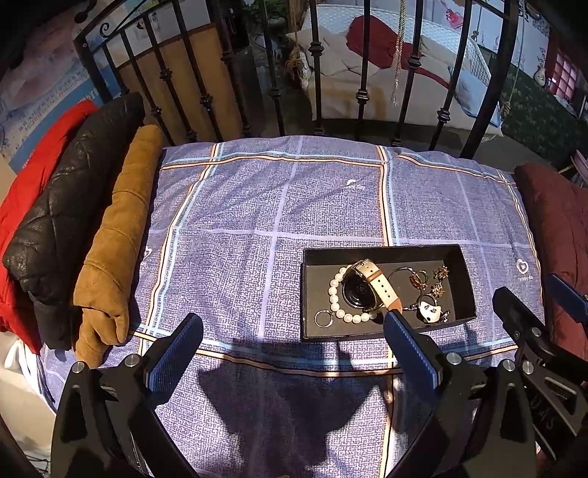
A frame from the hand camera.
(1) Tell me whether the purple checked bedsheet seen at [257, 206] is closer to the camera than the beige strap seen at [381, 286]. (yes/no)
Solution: No.
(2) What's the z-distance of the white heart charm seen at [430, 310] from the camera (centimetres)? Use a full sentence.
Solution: Along the camera's viewing axis, the white heart charm seen at [430, 310] is 22.6 centimetres out.
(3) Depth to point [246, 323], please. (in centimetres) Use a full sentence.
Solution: The range from the camera to point [246, 323] is 23.7 centimetres.
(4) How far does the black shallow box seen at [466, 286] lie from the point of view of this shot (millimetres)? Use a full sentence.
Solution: The black shallow box seen at [466, 286] is at a depth of 205 millimetres.
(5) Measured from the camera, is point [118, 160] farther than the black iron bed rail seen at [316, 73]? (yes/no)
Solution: No.
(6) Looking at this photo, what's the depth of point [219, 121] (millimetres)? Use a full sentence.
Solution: In this image, the depth of point [219, 121] is roughly 619 millimetres.
